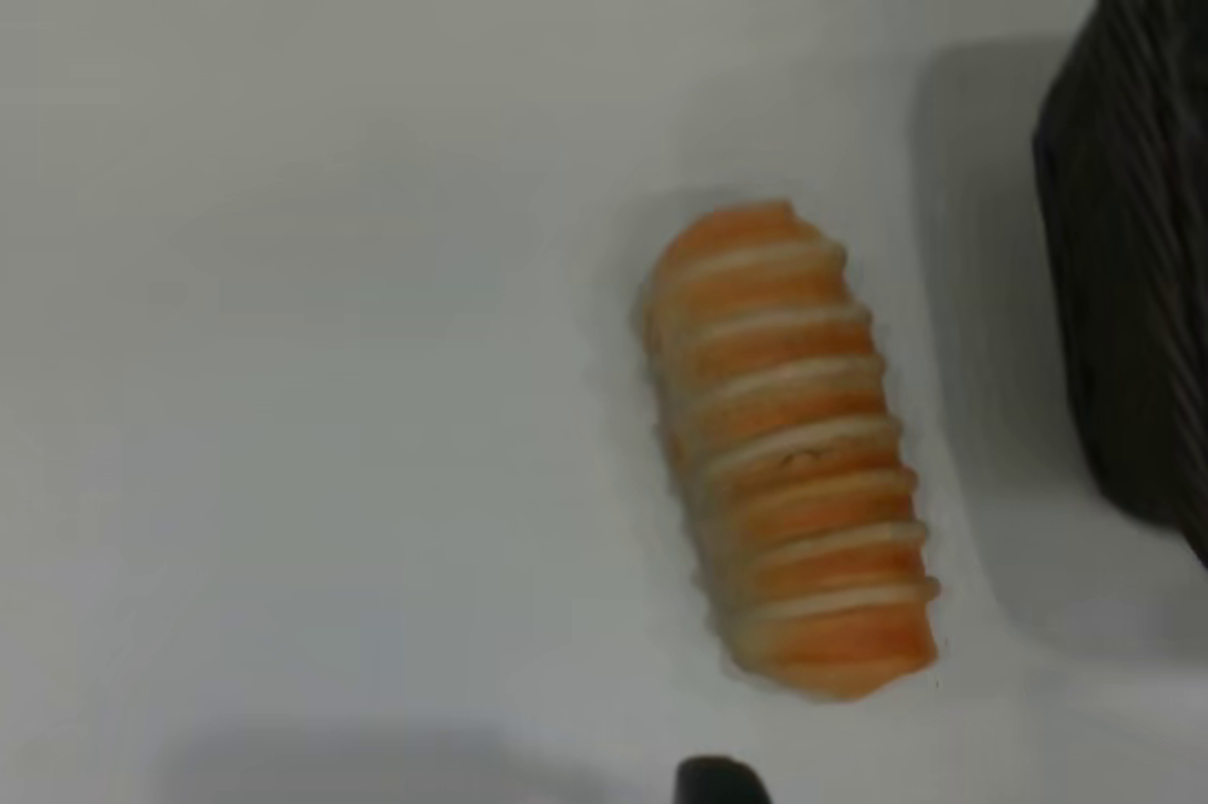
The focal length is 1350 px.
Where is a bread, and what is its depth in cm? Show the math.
Pixel: (789, 447)
Opposite edges: (720, 211), (854, 696)
Span in pixels = √((854 - 720)² + (696 - 211)²) = 503 px
Real span ≈ 13.1 cm
Depth = focal length · real span / span in pixels = 1350 · 13.1 / 503 = 35.2 cm
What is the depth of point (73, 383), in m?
0.375
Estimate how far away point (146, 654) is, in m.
0.357
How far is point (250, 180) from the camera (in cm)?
39.4
